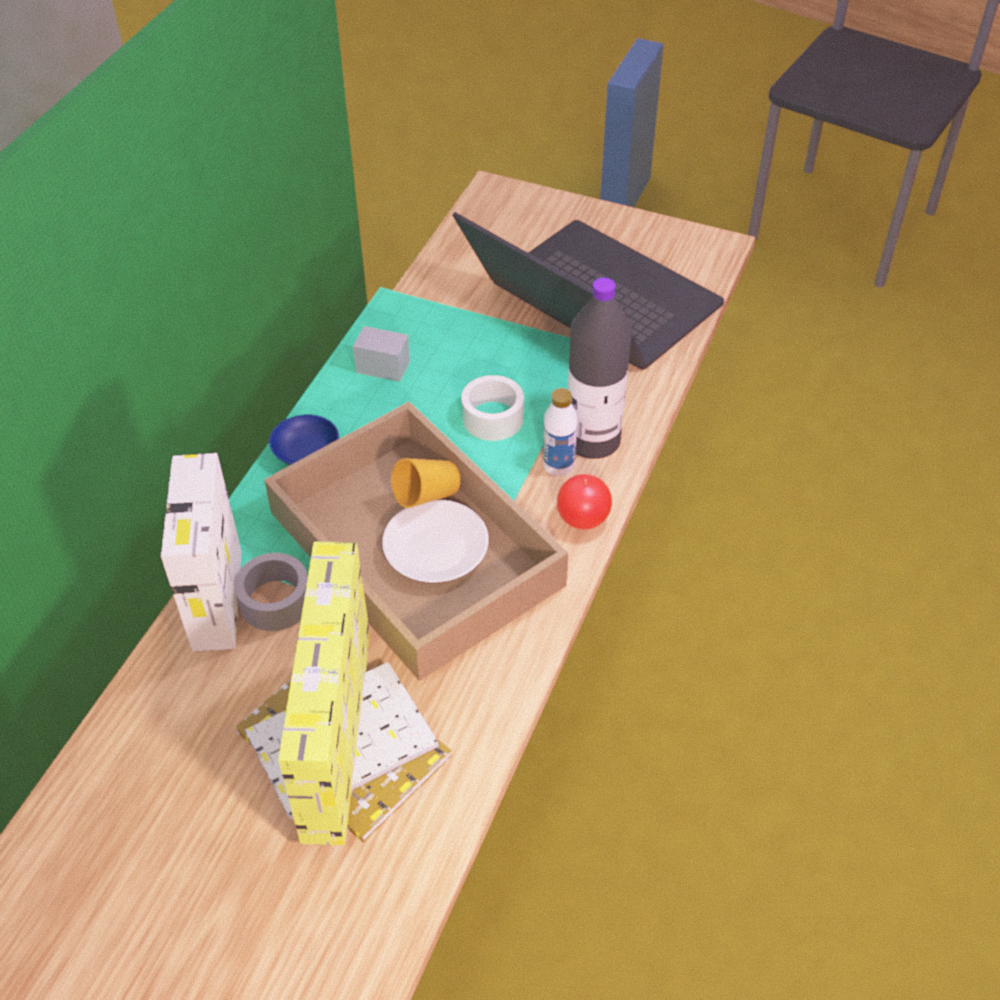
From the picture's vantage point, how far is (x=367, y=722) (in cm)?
168.0

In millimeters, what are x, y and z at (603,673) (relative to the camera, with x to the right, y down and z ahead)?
(217, 363, 2711)

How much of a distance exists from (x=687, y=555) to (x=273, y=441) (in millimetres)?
1209

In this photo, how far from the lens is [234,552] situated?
183.0cm

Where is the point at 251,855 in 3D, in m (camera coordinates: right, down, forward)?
(-0.304, 0.435, 1.587)

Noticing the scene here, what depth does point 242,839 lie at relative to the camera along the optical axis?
5.251 feet

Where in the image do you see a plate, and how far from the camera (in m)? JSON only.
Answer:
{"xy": [435, 541], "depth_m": 1.898}

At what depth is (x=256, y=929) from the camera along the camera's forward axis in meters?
1.526

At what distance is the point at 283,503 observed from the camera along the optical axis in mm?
1864

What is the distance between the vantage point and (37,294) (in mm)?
1823

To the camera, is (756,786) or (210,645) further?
(756,786)

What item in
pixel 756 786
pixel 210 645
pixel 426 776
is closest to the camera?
pixel 426 776

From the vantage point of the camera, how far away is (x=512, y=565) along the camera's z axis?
187.3 centimetres

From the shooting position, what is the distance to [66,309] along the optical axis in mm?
1895

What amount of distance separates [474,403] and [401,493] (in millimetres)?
242

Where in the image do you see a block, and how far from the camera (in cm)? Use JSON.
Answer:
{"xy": [381, 354], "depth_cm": 209.1}

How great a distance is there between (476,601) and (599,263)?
769 mm

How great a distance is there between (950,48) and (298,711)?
145.47 inches

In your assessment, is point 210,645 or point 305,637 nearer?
point 305,637
